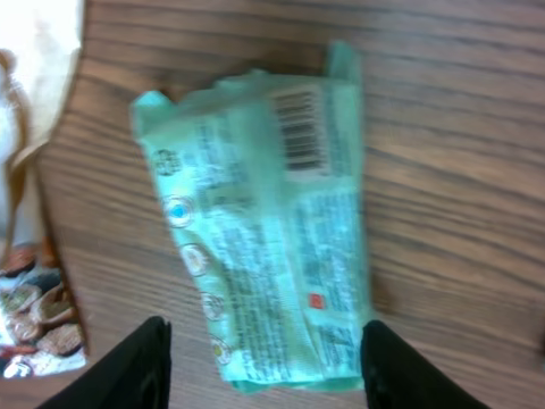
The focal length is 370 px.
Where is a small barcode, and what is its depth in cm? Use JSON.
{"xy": [296, 106], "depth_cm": 11.1}
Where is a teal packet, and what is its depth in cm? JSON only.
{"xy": [253, 147], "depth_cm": 11.6}
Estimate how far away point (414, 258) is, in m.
0.15
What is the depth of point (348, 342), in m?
0.14
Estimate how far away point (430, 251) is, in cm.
14.9
